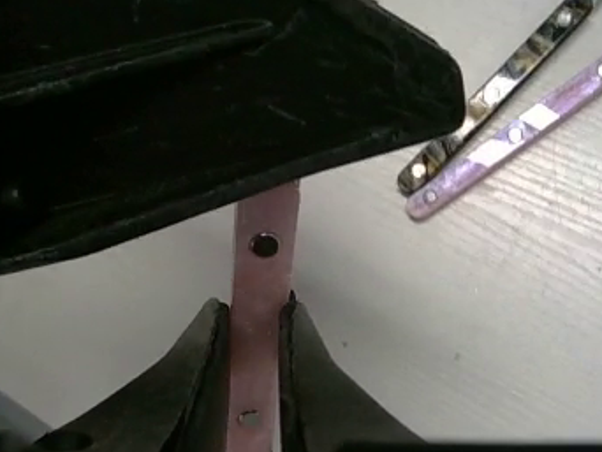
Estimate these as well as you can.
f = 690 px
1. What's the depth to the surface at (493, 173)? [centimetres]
Roughly 32 centimetres
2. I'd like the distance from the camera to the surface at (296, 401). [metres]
Roughly 0.09 metres
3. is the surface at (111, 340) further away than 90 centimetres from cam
Nope
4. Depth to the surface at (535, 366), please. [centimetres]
Roughly 30 centimetres
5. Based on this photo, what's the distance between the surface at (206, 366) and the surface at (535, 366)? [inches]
Roughly 9 inches
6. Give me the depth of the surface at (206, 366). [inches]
Roughly 4 inches
